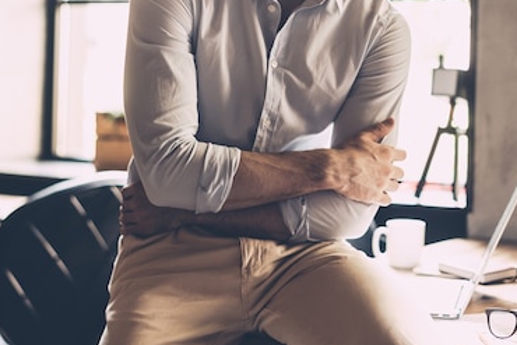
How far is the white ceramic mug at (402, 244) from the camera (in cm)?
276.2
